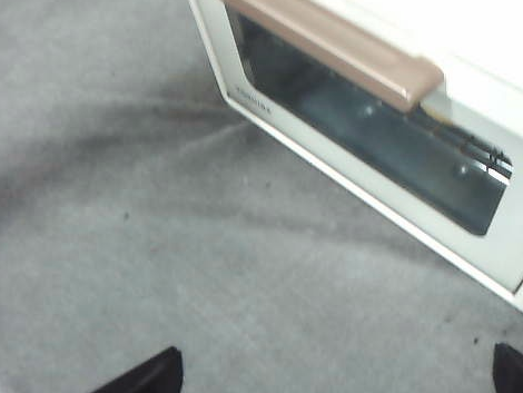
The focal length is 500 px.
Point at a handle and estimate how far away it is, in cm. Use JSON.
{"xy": [396, 76], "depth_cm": 23.4}
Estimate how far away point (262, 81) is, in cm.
39.9
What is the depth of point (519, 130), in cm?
23.3
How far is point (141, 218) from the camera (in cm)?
43.4
